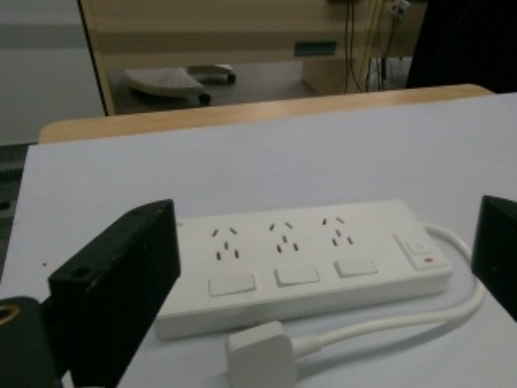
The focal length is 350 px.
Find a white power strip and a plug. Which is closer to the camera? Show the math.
White power strip: at (280, 264), depth ≈ 24.8 cm
Plug: at (264, 353), depth ≈ 18.9 cm
Comparison: 18.9 < 24.8
Answer: plug
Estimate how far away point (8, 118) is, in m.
1.268
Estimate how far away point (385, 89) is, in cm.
186.5
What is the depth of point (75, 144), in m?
0.381
